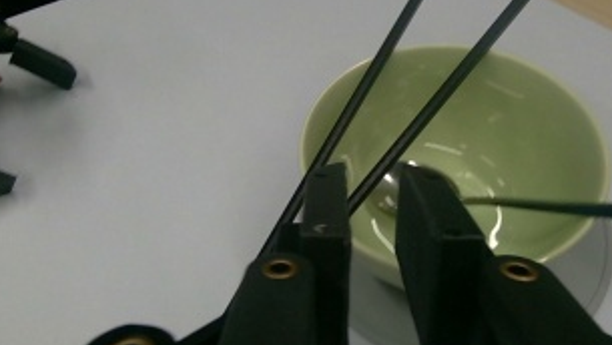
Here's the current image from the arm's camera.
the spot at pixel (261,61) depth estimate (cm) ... 33
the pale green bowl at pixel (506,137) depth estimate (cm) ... 21
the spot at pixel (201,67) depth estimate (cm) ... 33
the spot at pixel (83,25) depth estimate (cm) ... 39
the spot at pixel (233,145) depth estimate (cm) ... 28
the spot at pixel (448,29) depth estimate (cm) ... 33
